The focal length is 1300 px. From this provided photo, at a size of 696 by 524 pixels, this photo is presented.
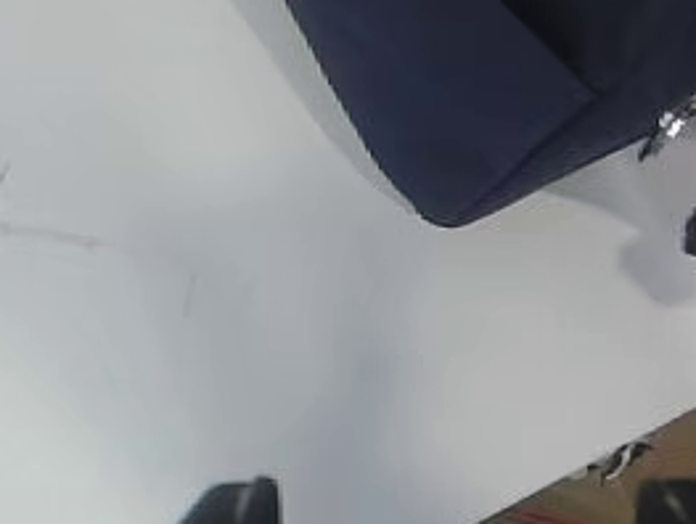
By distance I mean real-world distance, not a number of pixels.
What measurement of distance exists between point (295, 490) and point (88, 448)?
6.5 centimetres

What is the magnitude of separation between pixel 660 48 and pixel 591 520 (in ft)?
3.228

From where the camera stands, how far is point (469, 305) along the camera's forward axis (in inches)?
17.15

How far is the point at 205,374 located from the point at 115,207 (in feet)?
0.195

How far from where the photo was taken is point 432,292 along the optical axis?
43.3cm

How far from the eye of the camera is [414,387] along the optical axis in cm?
42.7

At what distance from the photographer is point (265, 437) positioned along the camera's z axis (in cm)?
41.5

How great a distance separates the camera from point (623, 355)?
445mm

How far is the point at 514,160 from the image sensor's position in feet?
1.186

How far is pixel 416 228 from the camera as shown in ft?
1.429

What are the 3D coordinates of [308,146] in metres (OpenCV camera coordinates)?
(-0.013, -0.038, 0.432)

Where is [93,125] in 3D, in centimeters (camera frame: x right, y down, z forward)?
(-8.0, -4.3, 41.7)

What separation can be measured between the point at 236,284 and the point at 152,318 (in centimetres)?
2.9

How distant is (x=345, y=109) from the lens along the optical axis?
422 mm

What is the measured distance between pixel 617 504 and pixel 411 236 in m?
0.855

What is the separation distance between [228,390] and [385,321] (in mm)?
56

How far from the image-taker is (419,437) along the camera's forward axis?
425 mm

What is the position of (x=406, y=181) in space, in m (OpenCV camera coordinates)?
(0.019, -0.026, 0.414)
